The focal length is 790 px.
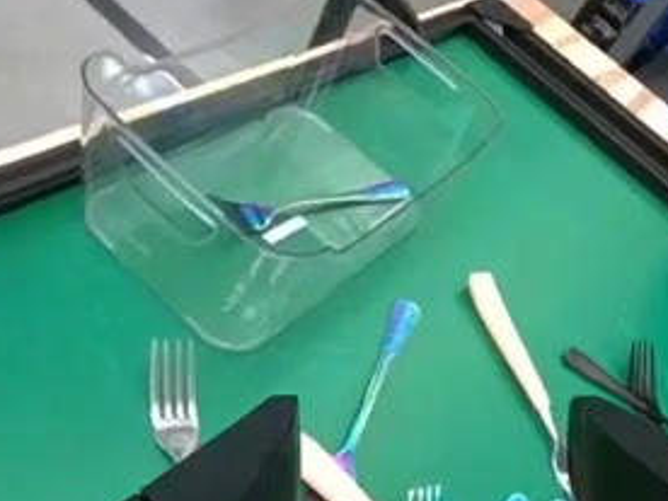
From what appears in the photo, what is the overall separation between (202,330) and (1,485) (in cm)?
13.8

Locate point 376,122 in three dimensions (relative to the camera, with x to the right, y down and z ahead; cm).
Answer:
(3.6, -10.6, 65.8)

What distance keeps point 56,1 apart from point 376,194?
167.7 centimetres

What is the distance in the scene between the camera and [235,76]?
570 mm

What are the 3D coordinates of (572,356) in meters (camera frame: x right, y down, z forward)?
(0.176, 0.079, 0.567)

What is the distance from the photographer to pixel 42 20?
6.342ft

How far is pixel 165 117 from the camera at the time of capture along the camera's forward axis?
533mm

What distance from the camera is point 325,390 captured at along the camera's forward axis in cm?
47.2

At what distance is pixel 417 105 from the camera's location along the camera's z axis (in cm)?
64.5

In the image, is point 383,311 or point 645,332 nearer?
point 383,311

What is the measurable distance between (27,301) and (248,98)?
232mm

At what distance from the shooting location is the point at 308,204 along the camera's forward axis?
22.46 inches

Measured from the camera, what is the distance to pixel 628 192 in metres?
0.75

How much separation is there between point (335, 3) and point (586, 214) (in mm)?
284

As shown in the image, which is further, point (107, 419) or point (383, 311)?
point (383, 311)

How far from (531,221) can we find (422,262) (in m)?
0.14

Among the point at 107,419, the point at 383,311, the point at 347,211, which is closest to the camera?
the point at 107,419

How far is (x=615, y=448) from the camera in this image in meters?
0.09

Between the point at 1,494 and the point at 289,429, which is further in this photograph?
the point at 1,494

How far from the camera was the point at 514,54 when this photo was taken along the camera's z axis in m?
0.81

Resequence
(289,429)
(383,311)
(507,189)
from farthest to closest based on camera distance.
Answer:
1. (507,189)
2. (383,311)
3. (289,429)

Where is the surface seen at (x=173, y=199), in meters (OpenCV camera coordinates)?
(-0.081, -0.025, 0.403)

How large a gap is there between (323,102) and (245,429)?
57.8 centimetres
